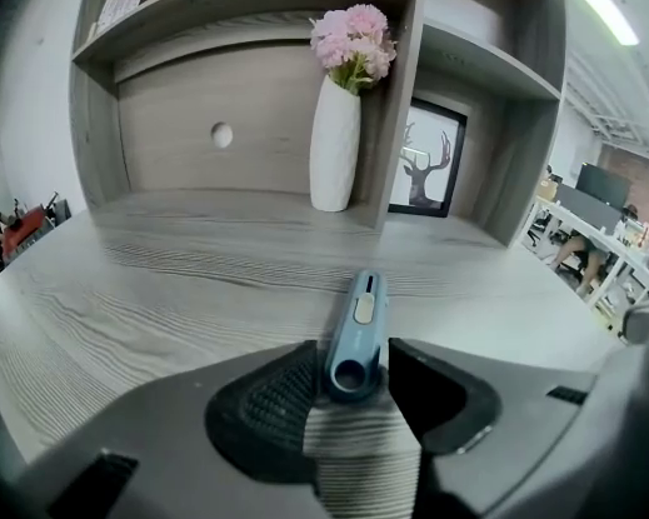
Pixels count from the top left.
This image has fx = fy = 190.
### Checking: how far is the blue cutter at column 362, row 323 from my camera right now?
About 11.3 centimetres.

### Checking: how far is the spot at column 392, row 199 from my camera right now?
About 30.9 centimetres.

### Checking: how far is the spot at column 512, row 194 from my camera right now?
About 22.8 centimetres.

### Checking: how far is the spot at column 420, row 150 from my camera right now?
About 26.9 centimetres.

